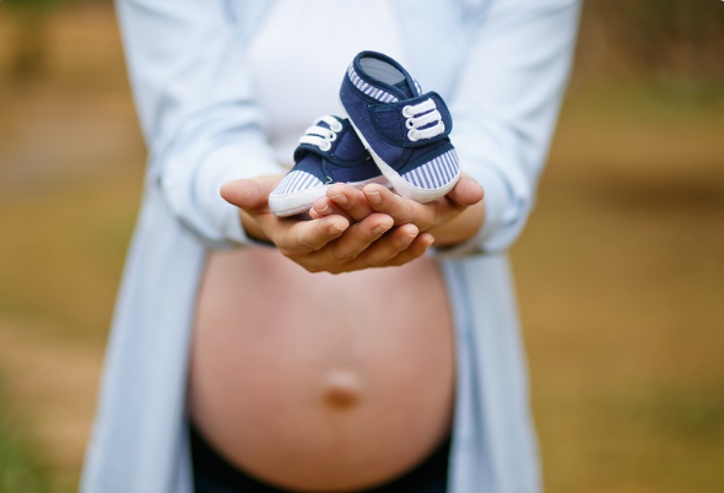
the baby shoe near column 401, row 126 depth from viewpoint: 102 cm
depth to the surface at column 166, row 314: 124 cm
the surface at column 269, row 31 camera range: 124 cm
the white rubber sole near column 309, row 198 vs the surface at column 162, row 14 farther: the surface at column 162, row 14
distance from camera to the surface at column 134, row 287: 130 cm
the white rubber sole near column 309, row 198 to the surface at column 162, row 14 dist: 28 cm
